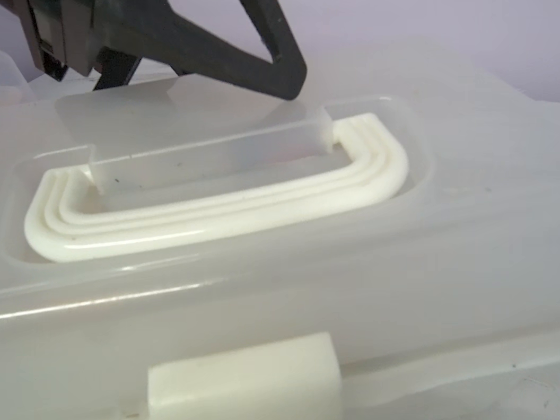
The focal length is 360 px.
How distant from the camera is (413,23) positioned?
44.6cm

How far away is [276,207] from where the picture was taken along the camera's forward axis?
0.359 feet

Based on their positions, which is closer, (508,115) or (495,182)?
(495,182)

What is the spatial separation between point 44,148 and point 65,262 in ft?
0.218

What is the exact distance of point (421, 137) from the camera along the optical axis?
138 mm

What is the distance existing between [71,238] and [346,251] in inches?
3.18

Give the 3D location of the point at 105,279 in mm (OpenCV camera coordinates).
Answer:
(-48, 18, 93)

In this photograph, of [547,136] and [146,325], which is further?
[547,136]

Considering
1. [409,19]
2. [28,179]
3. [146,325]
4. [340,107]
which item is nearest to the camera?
[146,325]

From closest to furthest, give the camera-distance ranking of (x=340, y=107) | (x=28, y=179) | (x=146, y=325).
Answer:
(x=146, y=325), (x=28, y=179), (x=340, y=107)

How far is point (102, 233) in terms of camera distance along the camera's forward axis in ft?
0.335

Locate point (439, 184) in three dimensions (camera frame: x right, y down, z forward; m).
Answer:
(0.049, -0.007, 0.117)

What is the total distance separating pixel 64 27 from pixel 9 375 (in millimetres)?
103

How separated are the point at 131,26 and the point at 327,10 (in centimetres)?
42.3

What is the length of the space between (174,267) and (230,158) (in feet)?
0.186

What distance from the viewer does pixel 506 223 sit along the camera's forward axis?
110 mm

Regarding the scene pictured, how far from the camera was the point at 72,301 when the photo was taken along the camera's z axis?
9.0 cm

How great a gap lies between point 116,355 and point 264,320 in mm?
46

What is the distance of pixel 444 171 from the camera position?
0.122 meters

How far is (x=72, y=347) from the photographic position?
0.095 metres

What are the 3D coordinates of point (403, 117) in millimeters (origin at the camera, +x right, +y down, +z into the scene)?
(48, -33, 149)

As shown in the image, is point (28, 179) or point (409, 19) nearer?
point (28, 179)

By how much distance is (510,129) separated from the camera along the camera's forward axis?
0.137 metres
